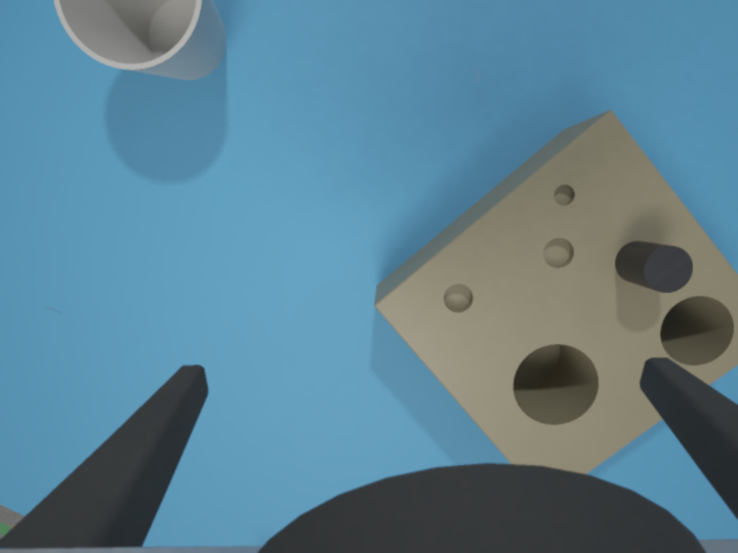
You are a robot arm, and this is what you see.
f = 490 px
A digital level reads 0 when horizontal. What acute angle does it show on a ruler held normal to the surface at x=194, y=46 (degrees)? 9
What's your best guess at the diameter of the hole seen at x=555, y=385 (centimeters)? 3.2
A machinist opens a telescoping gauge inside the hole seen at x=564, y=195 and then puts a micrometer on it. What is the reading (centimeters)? 0.8
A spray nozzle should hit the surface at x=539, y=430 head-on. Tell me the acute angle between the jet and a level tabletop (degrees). 90
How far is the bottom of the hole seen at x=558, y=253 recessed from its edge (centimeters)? 0.4
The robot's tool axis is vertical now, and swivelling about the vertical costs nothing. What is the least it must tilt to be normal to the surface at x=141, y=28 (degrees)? 80
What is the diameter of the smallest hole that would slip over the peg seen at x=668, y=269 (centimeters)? 1.6
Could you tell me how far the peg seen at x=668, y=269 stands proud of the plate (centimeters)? 2.1
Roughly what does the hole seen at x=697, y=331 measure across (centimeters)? 2.7
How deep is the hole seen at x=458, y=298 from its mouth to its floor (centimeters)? 0.6
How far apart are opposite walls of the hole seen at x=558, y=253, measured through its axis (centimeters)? 1.1
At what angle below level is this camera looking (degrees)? 81
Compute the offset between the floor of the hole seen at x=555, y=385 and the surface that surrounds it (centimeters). 4.3
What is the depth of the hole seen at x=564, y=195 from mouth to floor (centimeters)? 0.4
